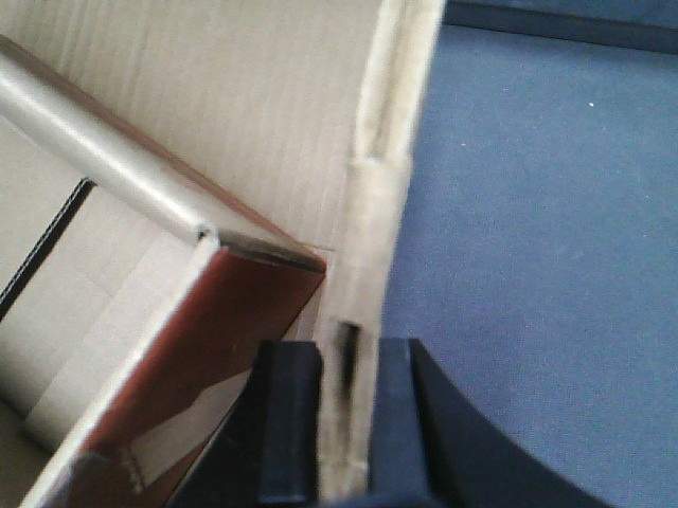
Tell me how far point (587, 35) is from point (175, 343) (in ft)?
2.512

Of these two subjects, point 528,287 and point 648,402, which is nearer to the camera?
point 648,402

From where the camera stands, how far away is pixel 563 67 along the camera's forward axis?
738 millimetres

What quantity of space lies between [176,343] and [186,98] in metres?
0.184

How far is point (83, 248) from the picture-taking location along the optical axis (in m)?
0.271

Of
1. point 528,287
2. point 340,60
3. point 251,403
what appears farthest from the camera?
point 528,287

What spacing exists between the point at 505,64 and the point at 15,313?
68.9 cm

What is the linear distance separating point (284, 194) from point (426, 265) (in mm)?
341

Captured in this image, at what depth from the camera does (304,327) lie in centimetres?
22.9

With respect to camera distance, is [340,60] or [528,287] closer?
[340,60]

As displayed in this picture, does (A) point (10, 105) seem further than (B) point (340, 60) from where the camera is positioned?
No

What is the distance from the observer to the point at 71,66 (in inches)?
11.22

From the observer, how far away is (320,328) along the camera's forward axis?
218 mm

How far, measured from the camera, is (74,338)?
26.4cm

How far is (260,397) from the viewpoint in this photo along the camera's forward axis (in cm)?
9.2

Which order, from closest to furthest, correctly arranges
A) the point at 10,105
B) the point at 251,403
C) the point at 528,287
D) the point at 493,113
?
the point at 251,403
the point at 10,105
the point at 528,287
the point at 493,113

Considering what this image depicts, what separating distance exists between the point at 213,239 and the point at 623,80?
0.754 m

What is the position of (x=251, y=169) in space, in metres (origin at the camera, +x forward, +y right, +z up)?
(0.265, -0.044, 0.034)

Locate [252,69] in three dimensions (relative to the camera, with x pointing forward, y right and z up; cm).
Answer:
(27.3, -4.5, 8.8)

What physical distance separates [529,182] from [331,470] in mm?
598

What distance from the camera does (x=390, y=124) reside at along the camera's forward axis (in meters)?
0.092

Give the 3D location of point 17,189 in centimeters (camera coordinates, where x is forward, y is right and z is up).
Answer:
(28.2, -17.2, 2.6)

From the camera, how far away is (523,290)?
550mm
